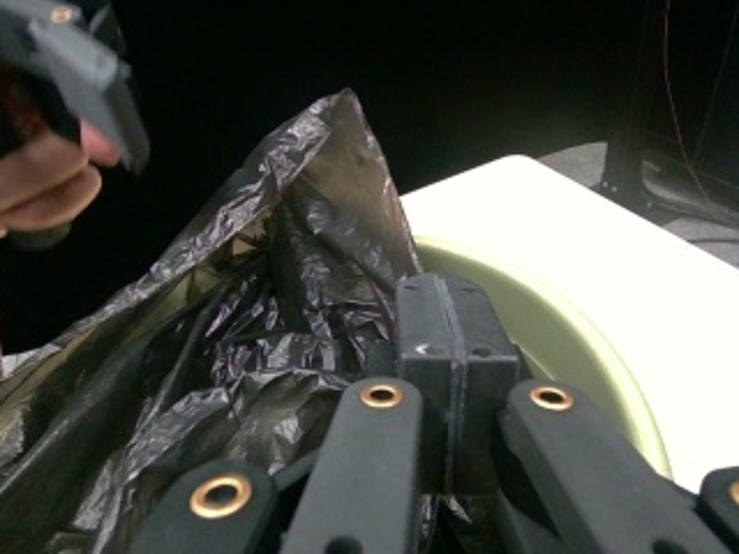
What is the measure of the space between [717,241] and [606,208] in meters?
1.245

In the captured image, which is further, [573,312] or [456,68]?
[456,68]

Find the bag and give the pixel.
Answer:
(278, 312)

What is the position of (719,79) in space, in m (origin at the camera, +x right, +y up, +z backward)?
(0.943, 0.532, -1.312)

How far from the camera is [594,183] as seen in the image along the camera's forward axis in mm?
1636

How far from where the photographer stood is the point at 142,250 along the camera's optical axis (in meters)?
1.236

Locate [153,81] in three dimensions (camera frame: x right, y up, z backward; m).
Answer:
(-0.443, 0.401, -1.041)

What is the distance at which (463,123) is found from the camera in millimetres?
1388

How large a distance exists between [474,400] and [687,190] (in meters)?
1.807

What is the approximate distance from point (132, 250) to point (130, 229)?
5.6 centimetres

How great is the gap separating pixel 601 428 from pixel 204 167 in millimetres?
1222

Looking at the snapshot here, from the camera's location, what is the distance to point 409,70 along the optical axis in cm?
124.6

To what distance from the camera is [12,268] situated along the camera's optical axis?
115.4cm

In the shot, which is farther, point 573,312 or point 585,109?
point 585,109

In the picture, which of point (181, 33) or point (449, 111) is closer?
point (181, 33)

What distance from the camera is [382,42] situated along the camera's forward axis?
1181 mm

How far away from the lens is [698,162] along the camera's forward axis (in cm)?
147.2

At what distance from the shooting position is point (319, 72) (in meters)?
1.161
